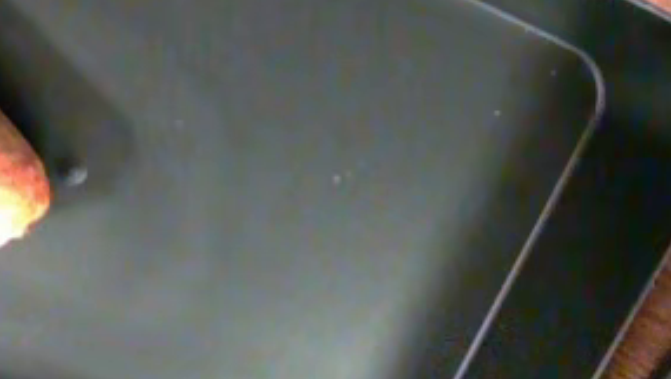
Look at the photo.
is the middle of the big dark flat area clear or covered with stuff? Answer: clear, just a few specks
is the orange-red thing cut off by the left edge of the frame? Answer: Yes, only part of it is in view at the left edge.
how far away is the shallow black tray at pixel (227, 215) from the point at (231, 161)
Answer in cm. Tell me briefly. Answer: Looks like 1.5 cm.
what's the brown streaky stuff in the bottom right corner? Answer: It looks like a wood-grain surface.
